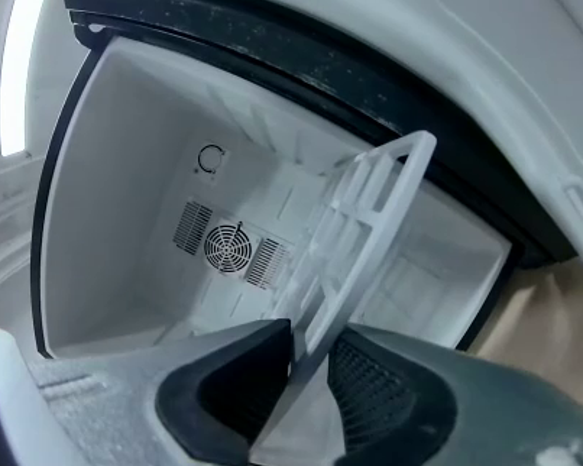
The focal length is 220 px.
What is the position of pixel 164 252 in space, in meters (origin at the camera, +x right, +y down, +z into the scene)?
(-0.235, 0.038, 0.381)

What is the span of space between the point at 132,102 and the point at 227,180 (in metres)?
0.185

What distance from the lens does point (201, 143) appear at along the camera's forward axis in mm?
339

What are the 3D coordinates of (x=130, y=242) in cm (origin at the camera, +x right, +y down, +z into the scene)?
(-26.2, 1.9, 32.2)

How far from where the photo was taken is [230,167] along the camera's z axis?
0.347 m

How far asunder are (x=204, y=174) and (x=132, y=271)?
0.222m

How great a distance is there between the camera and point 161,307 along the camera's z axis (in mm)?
396

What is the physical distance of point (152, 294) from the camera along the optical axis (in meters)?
0.397

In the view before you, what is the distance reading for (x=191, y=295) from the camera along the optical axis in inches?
15.67

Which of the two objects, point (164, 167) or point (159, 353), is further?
point (164, 167)

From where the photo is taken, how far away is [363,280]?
91 mm

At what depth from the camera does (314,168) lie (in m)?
0.293

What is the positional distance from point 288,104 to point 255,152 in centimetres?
21.5

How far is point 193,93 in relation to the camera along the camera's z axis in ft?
0.603

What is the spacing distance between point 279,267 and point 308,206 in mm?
118

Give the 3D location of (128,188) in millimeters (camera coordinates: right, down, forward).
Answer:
(-222, -56, 260)

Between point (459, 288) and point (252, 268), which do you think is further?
point (252, 268)

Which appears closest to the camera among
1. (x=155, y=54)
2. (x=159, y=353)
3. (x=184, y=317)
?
(x=159, y=353)

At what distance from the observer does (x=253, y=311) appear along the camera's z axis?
0.402 metres

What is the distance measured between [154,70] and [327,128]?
16.8 cm

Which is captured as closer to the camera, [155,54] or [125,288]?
[155,54]

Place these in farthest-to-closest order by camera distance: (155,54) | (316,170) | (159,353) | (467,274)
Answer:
(316,170), (467,274), (155,54), (159,353)

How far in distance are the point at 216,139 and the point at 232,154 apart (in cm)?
3.7
